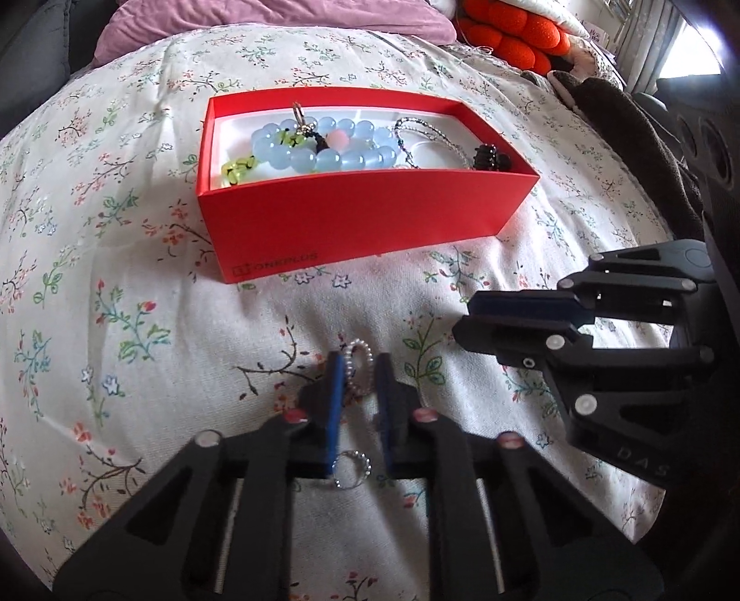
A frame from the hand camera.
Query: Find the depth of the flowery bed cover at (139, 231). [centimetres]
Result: Roughly 12.1 cm.
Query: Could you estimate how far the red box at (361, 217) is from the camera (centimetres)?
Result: The red box at (361, 217) sits about 11.9 cm away.
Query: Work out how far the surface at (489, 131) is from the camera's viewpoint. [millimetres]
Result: I'd say 159 mm.
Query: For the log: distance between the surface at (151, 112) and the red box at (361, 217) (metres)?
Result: 0.241 m
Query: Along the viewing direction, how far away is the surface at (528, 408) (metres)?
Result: Close to 0.122 m.
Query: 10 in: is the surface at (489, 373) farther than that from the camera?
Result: No
